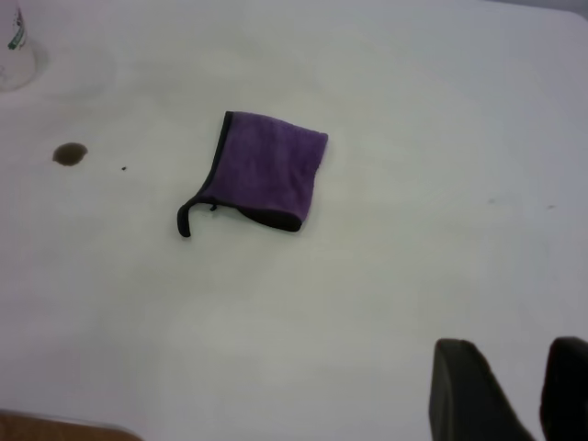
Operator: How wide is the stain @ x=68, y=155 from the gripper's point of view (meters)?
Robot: 0.03
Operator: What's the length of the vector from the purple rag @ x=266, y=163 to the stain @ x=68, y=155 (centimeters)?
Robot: 20
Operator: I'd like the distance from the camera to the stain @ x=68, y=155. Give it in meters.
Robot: 0.58
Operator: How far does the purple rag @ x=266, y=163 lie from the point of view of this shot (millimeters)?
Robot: 573
